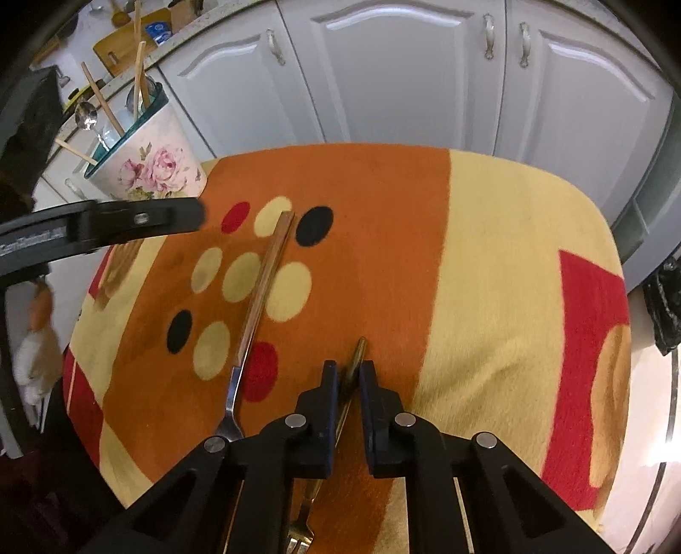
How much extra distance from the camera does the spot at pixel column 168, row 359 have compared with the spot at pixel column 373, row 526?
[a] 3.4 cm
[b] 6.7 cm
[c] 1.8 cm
b
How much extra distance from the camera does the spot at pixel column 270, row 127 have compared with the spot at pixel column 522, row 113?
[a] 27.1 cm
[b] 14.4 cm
a
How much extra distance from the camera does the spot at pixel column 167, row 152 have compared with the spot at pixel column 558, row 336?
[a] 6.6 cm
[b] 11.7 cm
a
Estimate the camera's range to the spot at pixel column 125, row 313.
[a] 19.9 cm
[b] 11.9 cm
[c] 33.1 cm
a
